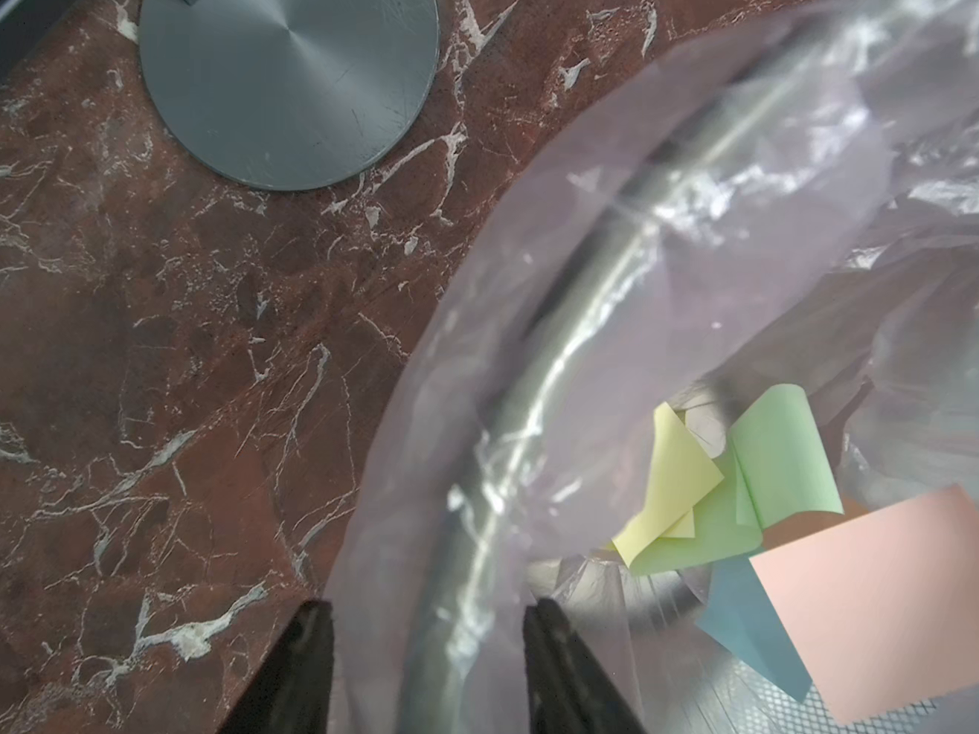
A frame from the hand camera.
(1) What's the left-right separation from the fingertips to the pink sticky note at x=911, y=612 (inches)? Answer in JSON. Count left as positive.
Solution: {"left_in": -6.5}
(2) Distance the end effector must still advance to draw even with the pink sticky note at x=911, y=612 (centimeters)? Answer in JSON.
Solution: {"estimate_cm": 4.9}
